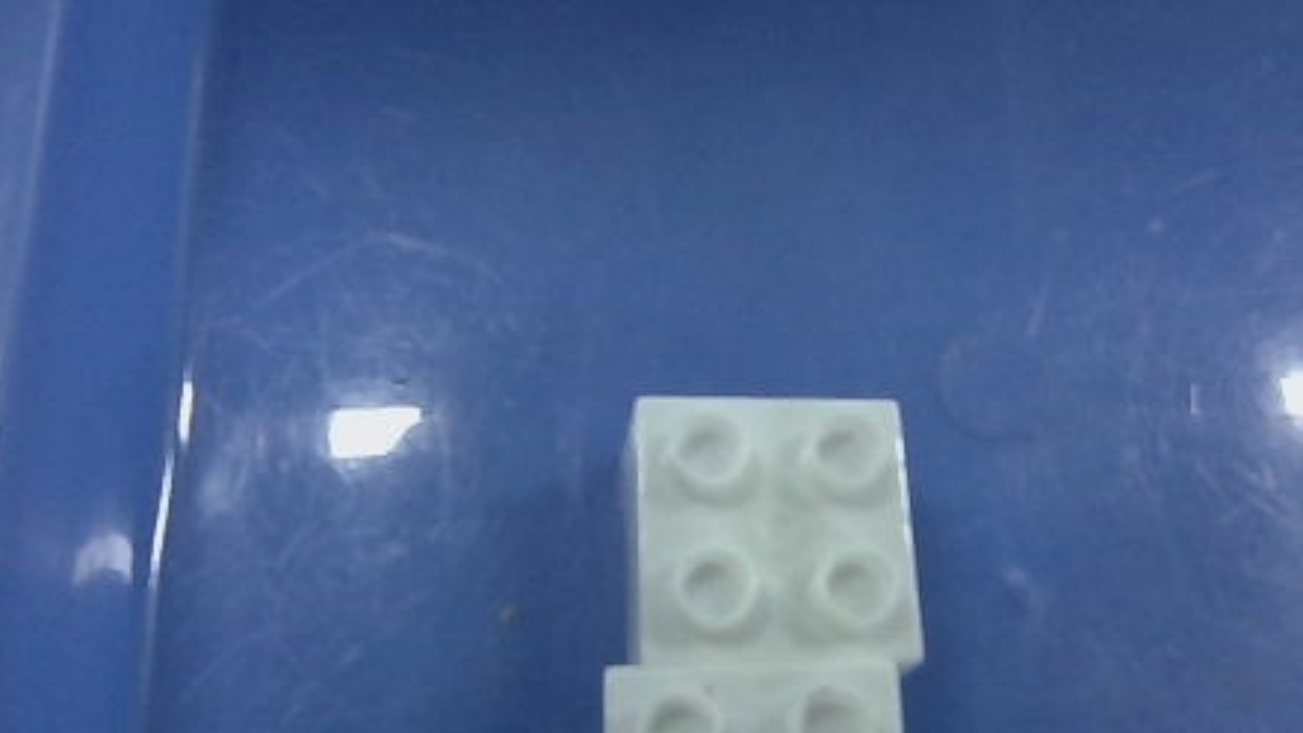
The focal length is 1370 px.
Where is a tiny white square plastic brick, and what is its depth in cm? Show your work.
Location: (769, 506)
Edge pixels: (629, 530), (907, 533)
Apparent span = √((907 − 629)² + (533 − 530)²) = 278 px
Actual span ≈ 3.2 cm
Depth = focal length × actual span ÷ apparent span = 1370 × 3.2 ÷ 278 = 15.8 cm
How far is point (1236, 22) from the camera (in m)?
0.216
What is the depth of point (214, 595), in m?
0.168
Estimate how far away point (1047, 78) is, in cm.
20.8
